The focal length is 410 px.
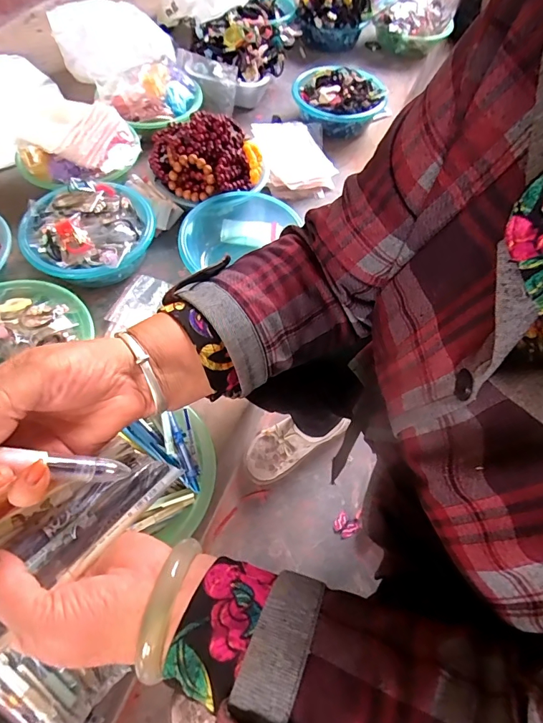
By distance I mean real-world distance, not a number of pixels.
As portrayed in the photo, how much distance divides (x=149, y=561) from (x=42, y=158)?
81.5 cm

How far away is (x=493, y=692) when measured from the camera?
206 millimetres

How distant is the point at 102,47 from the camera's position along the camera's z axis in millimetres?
958

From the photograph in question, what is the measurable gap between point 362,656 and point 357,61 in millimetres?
1511

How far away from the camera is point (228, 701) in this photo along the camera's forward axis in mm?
201

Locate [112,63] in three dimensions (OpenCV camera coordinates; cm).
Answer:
(-38.6, -72.2, 98.5)

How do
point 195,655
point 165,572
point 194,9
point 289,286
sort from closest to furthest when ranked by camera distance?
point 195,655 < point 165,572 < point 289,286 < point 194,9

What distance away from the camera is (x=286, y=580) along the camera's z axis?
24.5 cm

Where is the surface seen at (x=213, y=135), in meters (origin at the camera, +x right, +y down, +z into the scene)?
(-0.109, -0.428, 0.770)

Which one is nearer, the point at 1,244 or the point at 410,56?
the point at 1,244

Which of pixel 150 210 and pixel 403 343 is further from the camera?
pixel 150 210

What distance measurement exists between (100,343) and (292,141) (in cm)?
85.3

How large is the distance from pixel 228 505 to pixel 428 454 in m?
0.567

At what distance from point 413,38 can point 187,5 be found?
67.1 cm

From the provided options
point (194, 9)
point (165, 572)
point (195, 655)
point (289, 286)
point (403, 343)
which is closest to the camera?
point (195, 655)

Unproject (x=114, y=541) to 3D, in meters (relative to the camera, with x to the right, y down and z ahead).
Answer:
(-0.105, 0.121, 0.273)

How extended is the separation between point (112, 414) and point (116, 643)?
12.7cm

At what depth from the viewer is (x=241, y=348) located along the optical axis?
0.308 m

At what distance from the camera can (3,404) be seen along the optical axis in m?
0.212

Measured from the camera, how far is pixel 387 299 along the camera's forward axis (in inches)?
11.78

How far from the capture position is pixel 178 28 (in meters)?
1.236

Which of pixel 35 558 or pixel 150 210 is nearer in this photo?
pixel 35 558

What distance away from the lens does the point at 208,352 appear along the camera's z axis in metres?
0.296
